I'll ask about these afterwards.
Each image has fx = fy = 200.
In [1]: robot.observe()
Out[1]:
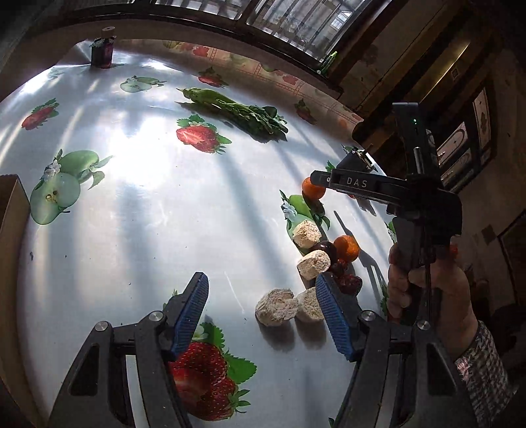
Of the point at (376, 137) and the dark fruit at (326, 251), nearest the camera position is the dark fruit at (326, 251).
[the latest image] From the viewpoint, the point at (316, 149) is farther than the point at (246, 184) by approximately 166 mm.
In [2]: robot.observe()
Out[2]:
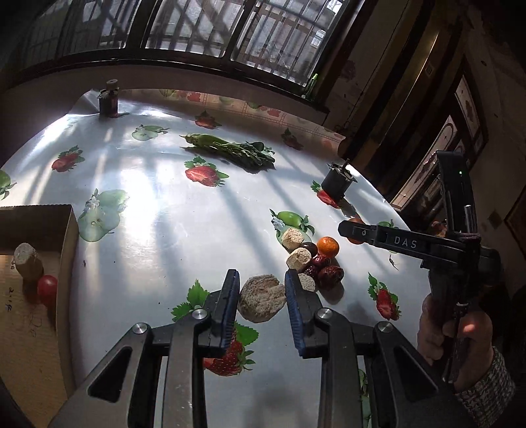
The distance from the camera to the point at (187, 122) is 448 mm.
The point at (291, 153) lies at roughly 522 mm from the camera.
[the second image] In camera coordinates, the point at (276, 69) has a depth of 1029 mm.
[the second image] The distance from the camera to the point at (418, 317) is 254 mm.
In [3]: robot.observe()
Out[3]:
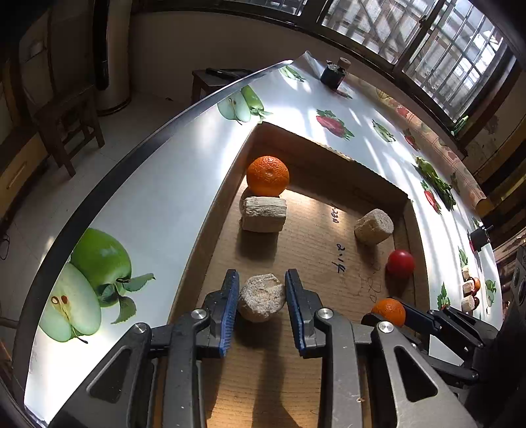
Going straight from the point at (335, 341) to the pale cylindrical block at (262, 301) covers 56 mm.
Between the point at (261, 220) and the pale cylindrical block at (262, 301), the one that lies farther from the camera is the point at (261, 220).
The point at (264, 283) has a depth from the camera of 117 mm.
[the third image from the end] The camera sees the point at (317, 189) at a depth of 247 mm.
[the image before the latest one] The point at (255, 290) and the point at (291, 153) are 474 mm apart.
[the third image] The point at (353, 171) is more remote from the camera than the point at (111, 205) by 84 mm.
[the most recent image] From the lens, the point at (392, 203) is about 210 mm away.
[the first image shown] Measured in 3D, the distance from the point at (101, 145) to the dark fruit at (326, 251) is 255 mm.
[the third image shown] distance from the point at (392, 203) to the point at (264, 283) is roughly 192 mm
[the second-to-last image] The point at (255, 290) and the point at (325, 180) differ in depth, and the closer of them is the point at (255, 290).
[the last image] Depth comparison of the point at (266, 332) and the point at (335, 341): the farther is the point at (266, 332).
